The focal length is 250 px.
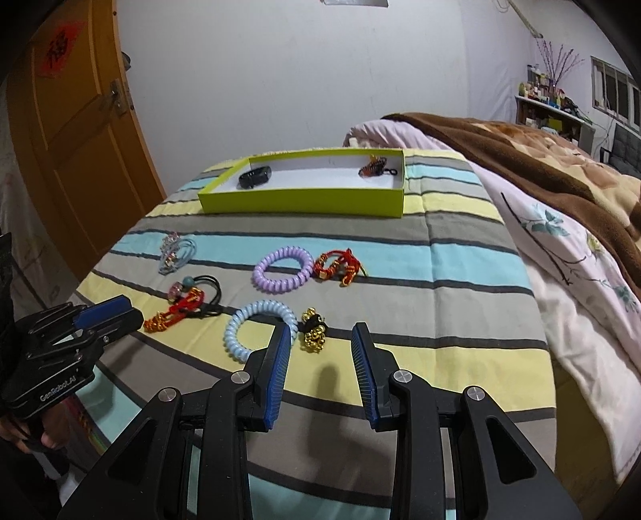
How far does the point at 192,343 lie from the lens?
6.69 inches

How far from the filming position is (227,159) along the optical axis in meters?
1.222

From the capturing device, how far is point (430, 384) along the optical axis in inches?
4.85

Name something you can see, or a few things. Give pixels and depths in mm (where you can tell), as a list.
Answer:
- brown blanket (540, 160)
- purple coil band (282, 270)
- red bracelet (334, 266)
- striped bedsheet (460, 280): 173 mm
- light blue coil band (258, 330)
- orange door (76, 132)

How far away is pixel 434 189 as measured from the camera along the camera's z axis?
0.280 meters

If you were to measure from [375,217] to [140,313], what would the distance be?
9.51 inches

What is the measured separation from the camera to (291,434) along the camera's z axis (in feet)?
0.375

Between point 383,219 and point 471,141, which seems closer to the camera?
point 383,219

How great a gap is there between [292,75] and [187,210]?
3.686 feet

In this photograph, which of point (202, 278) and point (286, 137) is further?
point (286, 137)

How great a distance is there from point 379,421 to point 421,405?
0.046 feet

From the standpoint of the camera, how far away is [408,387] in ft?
0.233

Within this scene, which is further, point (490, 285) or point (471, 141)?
point (471, 141)

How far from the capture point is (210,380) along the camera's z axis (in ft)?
0.472

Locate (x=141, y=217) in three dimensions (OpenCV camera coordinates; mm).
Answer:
(-882, -258, 972)

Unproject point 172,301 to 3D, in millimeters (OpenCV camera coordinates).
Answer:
(-142, 32, 208)

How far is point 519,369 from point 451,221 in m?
0.163

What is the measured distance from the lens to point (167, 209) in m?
0.388
